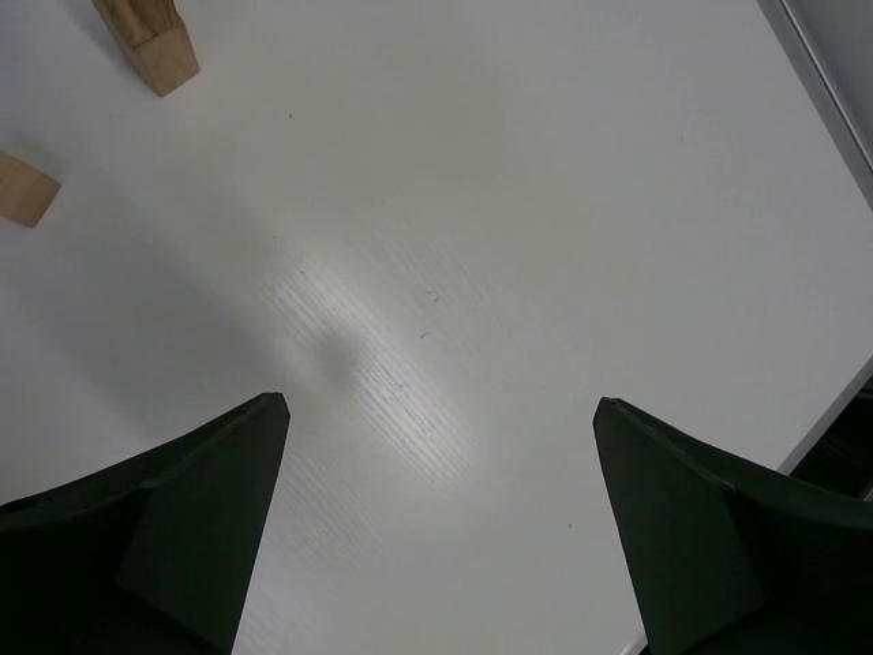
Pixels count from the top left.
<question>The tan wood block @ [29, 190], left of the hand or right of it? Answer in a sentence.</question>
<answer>To grasp the tan wood block @ [29, 190], the jaws have to slide left.</answer>
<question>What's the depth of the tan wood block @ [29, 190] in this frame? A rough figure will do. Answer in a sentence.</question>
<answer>The tan wood block @ [29, 190] has a depth from the camera of 28 cm.</answer>
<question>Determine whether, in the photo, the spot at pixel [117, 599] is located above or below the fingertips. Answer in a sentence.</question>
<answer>The spot at pixel [117, 599] appears below the fingertips in the photo.</answer>
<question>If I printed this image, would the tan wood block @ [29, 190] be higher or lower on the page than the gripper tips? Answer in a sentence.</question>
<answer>The tan wood block @ [29, 190] is higher in the image.</answer>
